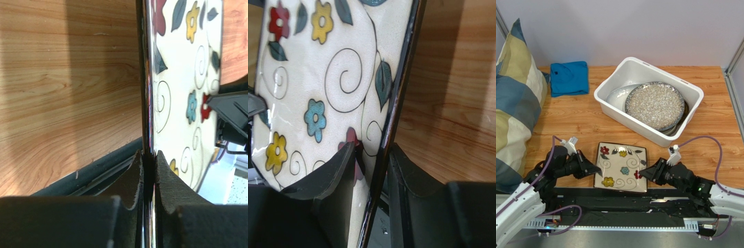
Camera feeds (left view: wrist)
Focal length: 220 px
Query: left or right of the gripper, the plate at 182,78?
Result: Right
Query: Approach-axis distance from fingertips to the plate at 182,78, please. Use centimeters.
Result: 8.8 cm
